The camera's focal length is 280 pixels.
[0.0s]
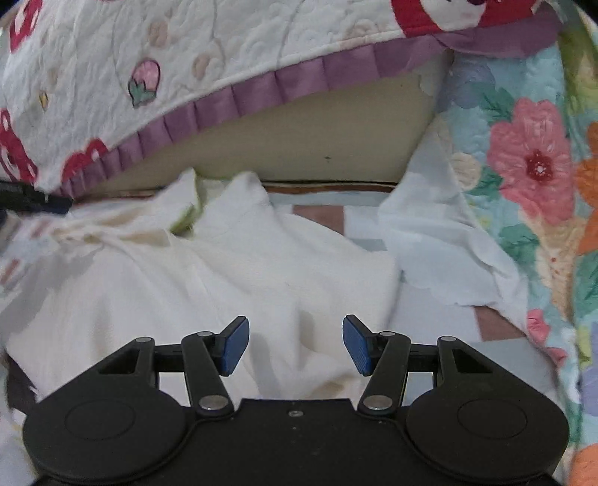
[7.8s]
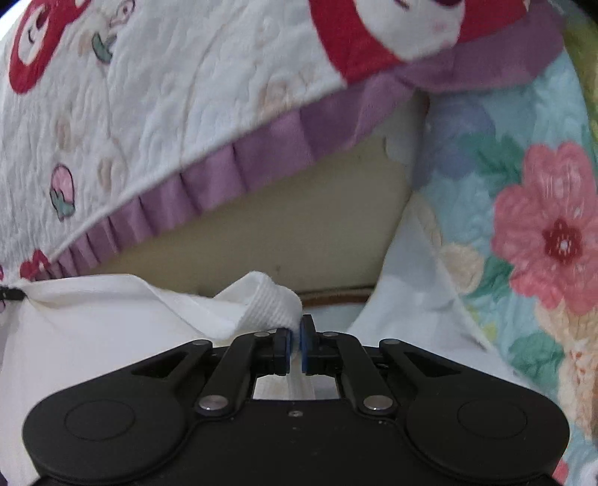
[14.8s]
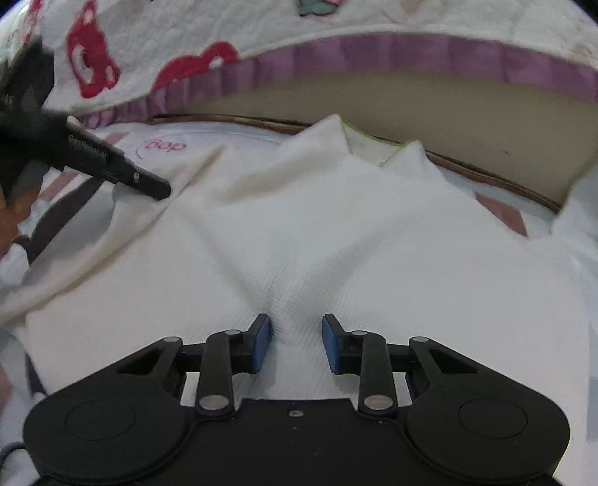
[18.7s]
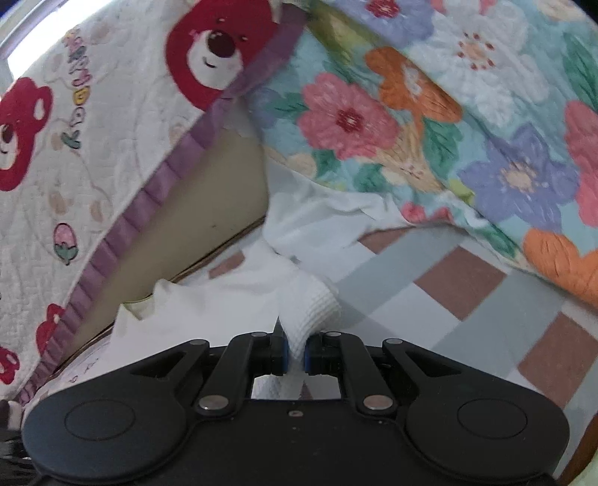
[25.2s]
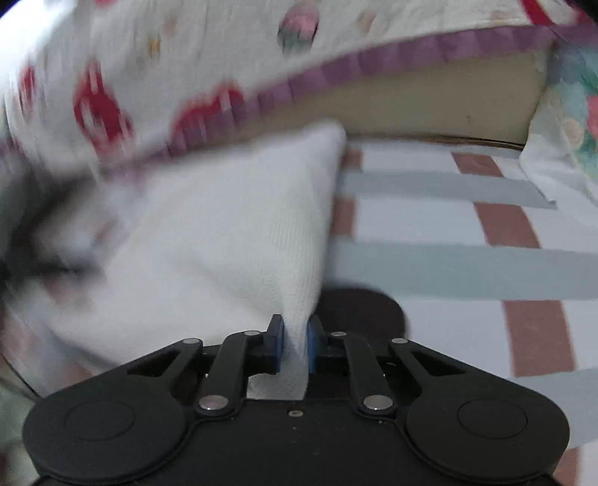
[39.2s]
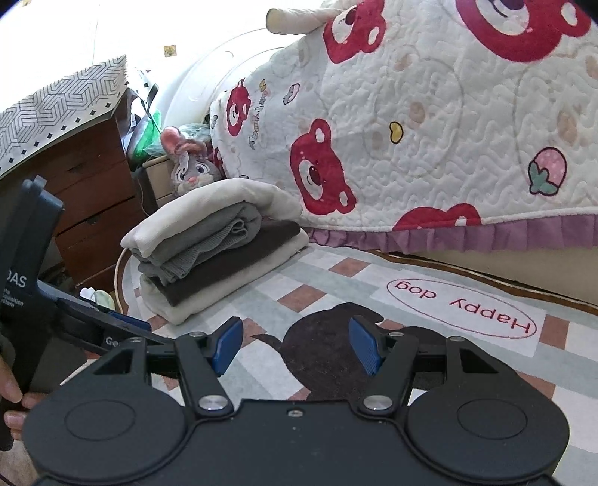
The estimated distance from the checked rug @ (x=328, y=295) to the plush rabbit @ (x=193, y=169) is 85 cm.
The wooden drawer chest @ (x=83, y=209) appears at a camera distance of 73 cm.
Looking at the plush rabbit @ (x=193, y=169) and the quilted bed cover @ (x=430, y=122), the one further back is the plush rabbit.
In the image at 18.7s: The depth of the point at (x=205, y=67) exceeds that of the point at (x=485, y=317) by 15 cm.
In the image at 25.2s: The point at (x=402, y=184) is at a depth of 30 cm.
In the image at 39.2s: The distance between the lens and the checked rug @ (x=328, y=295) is 44 cm.
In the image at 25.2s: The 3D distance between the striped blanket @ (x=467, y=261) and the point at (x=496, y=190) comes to 13 cm.
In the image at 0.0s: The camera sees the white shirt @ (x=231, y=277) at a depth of 27 cm.
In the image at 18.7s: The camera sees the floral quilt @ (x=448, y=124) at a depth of 28 cm.
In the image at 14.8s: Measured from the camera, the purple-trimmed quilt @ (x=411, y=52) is 22 cm away.
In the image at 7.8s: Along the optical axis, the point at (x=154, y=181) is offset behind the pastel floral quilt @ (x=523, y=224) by 6 cm.
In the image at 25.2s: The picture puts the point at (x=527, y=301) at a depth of 16 cm.
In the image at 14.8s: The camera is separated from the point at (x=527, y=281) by 16 cm.
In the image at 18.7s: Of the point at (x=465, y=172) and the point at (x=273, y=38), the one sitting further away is the point at (x=273, y=38).
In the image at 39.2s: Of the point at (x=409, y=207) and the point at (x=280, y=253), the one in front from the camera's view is the point at (x=409, y=207).
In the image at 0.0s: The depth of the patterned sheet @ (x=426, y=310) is 23 cm.
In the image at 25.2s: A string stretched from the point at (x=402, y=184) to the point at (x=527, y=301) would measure 20 cm.
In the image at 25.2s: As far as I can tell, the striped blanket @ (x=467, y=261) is 20 cm from the camera.
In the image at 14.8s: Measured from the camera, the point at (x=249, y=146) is 31 cm away.
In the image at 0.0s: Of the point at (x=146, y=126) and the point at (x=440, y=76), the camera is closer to the point at (x=440, y=76).
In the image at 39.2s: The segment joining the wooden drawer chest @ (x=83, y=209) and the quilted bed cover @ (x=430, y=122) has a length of 100 cm.
